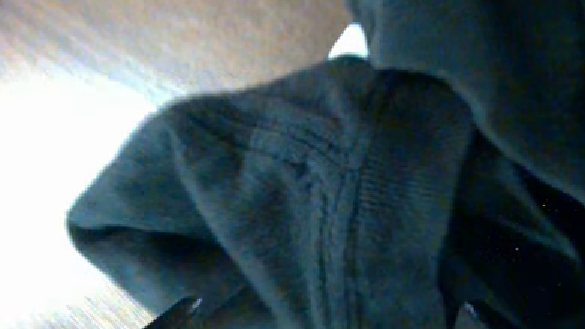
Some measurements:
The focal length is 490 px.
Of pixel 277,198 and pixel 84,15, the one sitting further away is pixel 84,15.
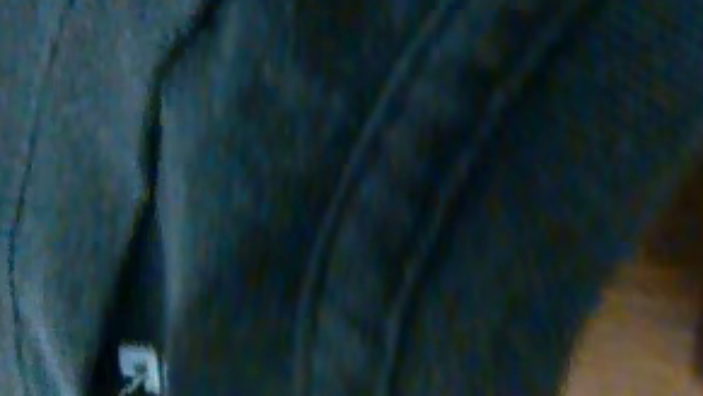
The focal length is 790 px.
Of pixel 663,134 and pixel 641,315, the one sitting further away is pixel 641,315.
